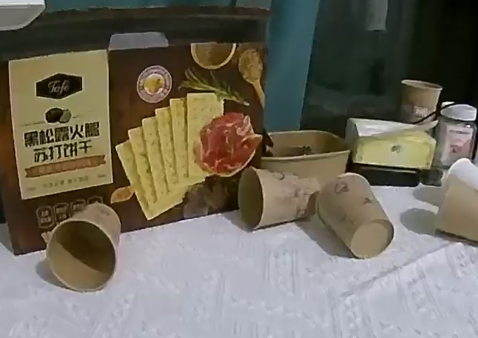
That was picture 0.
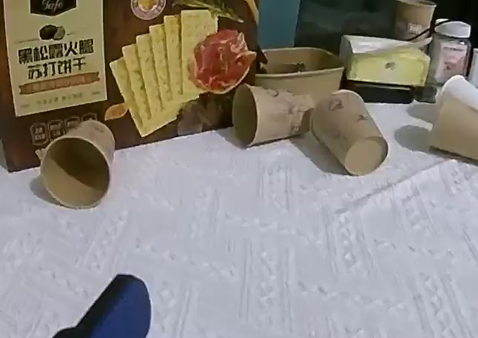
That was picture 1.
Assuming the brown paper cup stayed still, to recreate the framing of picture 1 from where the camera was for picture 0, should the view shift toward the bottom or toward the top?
toward the bottom
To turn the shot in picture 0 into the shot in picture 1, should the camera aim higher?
no
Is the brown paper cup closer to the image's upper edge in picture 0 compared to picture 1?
no
